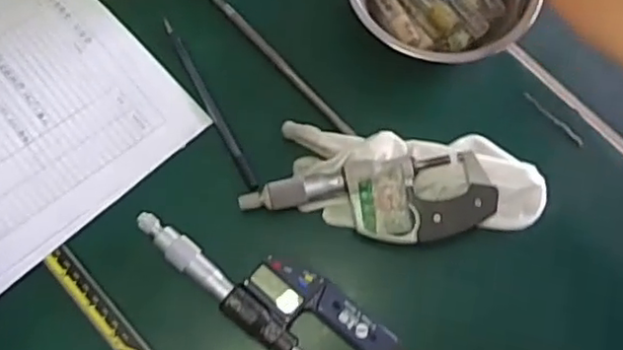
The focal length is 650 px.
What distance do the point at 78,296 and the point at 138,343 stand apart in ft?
0.16

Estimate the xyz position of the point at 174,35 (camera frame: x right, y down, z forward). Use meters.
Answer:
(-0.098, -0.099, 0.464)

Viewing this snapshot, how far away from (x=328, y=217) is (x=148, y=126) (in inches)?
5.32

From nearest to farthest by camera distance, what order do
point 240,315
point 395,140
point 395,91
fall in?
point 240,315, point 395,140, point 395,91

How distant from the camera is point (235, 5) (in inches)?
18.37

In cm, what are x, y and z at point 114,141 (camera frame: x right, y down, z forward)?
(-13.1, -2.2, 43.0)

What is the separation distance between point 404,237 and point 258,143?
11.8cm

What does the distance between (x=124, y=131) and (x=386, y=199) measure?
0.588ft

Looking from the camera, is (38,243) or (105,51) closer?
(38,243)

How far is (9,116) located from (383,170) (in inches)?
9.72

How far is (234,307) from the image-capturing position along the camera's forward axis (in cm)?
38.9

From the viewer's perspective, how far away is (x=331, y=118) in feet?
1.47

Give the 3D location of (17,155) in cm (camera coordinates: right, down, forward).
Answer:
(-19.0, -1.3, 41.7)

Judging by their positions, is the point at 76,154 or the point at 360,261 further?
the point at 360,261

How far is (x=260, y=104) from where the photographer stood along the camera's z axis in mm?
453

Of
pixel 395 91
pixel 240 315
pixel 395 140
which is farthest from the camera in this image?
pixel 395 91

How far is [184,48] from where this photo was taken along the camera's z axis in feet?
1.51

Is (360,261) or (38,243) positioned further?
(360,261)

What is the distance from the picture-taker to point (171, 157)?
0.43m

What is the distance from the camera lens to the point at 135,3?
0.47 m

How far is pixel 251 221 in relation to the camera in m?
0.43

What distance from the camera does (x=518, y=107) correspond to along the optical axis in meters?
0.47

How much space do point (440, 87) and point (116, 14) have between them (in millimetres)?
240
